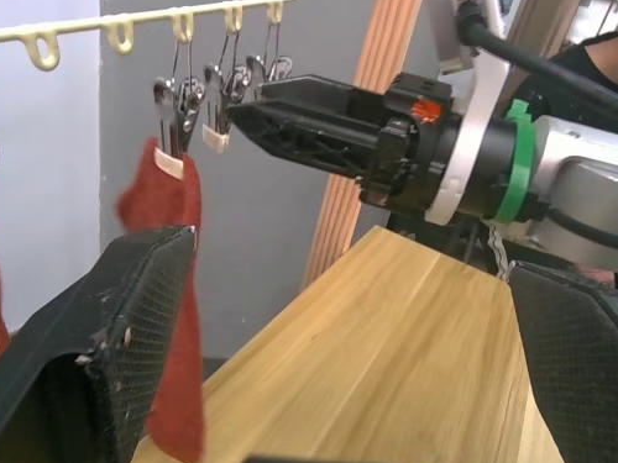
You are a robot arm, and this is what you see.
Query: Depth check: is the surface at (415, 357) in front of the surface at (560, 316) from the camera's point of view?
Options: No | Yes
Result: No
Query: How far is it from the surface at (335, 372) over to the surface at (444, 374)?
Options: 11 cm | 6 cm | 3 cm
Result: 11 cm
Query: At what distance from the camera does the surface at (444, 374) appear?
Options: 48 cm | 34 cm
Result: 48 cm
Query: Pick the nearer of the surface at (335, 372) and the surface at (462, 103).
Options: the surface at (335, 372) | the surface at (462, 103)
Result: the surface at (462, 103)
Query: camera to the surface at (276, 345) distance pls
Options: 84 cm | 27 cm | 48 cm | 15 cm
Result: 48 cm
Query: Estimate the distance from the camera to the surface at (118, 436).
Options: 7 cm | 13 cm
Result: 7 cm
